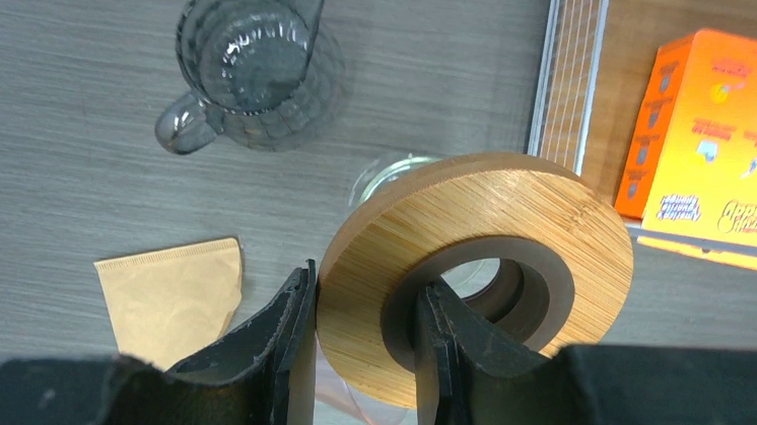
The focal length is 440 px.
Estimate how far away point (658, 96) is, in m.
0.322
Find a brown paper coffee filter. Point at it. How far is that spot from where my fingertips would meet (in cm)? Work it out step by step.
Where the fingertips would meet: pixel (368, 277), depth: about 14.9 cm
Brown paper coffee filter: pixel (170, 287), depth: about 34.6 cm
Forward = object depth - fingertip depth = 34.6 - 14.9 = 19.7 cm
Right of the fingertips: about -16.1 cm
Down from the fingertips: about 3.3 cm
Straight-line distance = sqrt(forward^2 + right^2 + down^2) = sqrt(19.7^2 + (-16.1)^2 + 3.3^2) = 25.7 cm
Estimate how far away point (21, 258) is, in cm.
34.4
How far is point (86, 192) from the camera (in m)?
0.341
